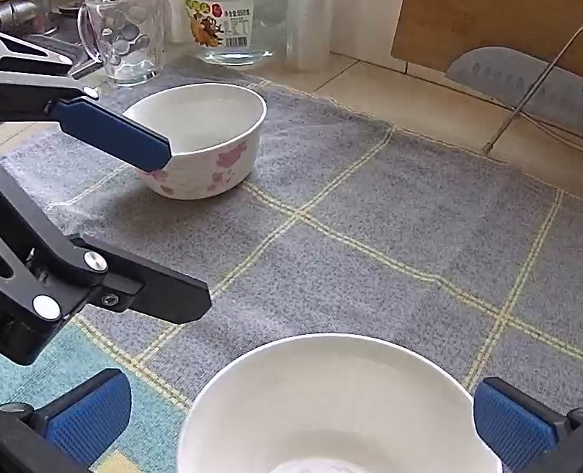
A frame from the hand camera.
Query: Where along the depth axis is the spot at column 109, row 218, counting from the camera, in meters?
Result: Its depth is about 0.359 meters.
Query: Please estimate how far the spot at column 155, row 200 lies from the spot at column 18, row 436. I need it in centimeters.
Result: 31.4 centimeters or so.
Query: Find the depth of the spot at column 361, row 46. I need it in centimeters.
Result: I'd estimate 56.1 centimeters.
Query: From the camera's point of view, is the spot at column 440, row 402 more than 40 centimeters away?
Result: No
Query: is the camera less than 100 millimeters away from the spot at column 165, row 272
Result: No
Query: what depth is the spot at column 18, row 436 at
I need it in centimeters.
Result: The spot at column 18, row 436 sits about 7.0 centimeters away.
